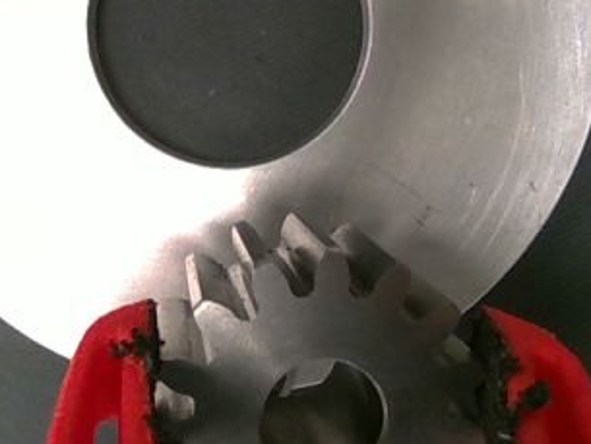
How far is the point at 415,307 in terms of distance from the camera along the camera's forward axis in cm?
9.5

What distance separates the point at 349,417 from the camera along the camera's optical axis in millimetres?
98

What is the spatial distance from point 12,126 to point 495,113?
0.290 feet

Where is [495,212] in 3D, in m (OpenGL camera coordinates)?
(0.037, 0.002, -0.145)

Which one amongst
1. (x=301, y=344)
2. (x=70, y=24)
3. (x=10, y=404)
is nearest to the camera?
(x=301, y=344)

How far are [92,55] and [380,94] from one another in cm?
5.3

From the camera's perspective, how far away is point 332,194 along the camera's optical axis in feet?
0.46

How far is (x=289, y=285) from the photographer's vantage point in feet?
0.30

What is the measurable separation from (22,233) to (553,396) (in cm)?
9.5

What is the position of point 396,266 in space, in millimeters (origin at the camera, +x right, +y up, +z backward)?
(12, -5, -94)

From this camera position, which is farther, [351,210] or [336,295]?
[351,210]

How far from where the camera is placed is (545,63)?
0.14 metres

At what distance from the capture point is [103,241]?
13.8 cm

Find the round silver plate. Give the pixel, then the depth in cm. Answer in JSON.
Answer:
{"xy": [456, 161], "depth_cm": 14.2}

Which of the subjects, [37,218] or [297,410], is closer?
[297,410]

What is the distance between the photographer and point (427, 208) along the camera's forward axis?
143mm

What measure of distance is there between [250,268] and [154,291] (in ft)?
0.17

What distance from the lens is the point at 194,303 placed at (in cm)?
9.1
